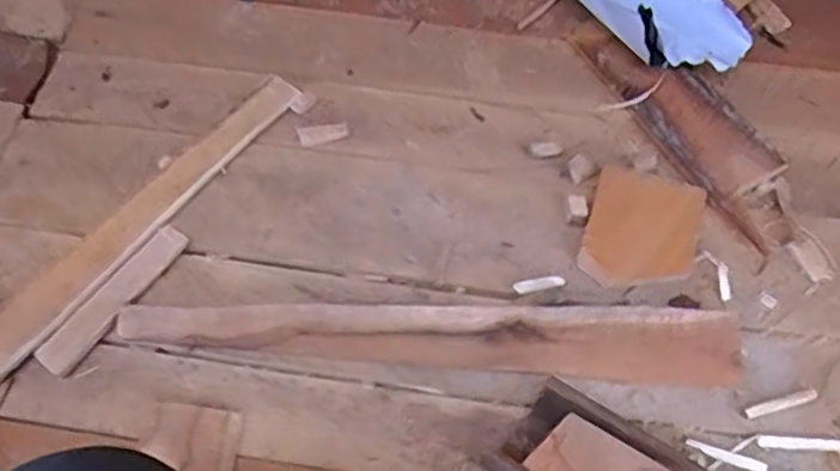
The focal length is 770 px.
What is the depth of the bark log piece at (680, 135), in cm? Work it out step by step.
Opposite edges: (595, 29), (789, 240)
Physical size ~ 27.3 cm
Apparent size = sqrt((789 - 595)**2 + (240 - 29)**2) = 287 px
Depth = focal length * physical size / apparent size = 770 * 27.3 / 287 = 73.2 cm
